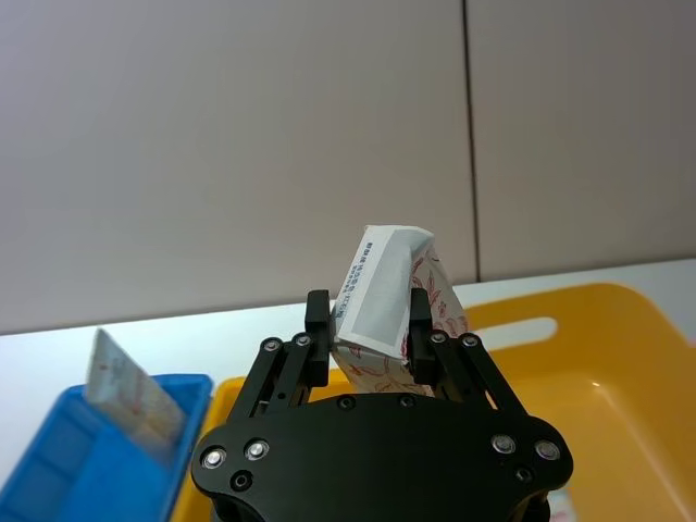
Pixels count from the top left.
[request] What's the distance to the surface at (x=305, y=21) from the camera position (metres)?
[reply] 0.346 m
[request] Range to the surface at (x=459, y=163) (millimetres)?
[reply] 427 mm
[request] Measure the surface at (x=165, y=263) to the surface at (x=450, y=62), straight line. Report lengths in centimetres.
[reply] 42.2 cm
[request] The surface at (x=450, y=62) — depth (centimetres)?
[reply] 36.0 cm
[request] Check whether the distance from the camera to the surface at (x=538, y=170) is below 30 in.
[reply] yes
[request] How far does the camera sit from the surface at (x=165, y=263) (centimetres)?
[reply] 56.2 cm
